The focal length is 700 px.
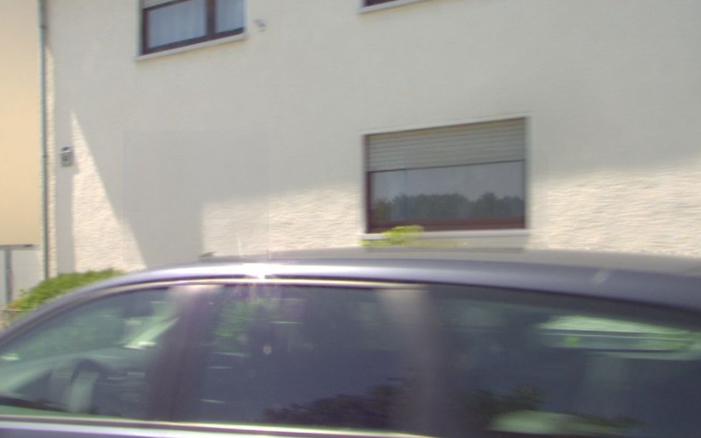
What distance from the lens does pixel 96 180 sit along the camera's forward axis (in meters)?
11.1

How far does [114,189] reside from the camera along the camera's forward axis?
431 inches

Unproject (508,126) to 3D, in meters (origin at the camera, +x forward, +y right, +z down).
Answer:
(8.73, 1.77, -1.01)

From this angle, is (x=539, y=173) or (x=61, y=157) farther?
(x=61, y=157)

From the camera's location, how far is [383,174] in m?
9.68

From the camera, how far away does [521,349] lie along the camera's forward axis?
266 cm

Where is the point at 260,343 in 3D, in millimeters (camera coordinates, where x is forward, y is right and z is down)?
(2273, -298, 392)

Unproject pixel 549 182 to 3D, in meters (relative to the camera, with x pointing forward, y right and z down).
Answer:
(8.42, 2.15, -0.37)

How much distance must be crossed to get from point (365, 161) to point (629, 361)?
6.77 meters

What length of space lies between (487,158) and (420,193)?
868mm

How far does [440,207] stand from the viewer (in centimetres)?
927

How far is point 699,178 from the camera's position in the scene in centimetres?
789

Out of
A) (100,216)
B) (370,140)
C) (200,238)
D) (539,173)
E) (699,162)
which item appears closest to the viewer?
(699,162)

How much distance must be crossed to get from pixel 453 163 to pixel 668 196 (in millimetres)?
2253

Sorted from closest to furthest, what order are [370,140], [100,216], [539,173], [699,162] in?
[699,162] → [539,173] → [370,140] → [100,216]

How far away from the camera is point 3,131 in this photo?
15.4 m

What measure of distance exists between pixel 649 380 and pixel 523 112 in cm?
600

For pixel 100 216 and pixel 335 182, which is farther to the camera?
pixel 100 216

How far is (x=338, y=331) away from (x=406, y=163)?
6322 mm

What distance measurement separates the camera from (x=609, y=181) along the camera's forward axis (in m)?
8.20

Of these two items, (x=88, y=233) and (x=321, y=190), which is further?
(x=88, y=233)

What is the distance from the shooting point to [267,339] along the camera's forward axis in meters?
2.29

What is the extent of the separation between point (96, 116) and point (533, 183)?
22.5 feet
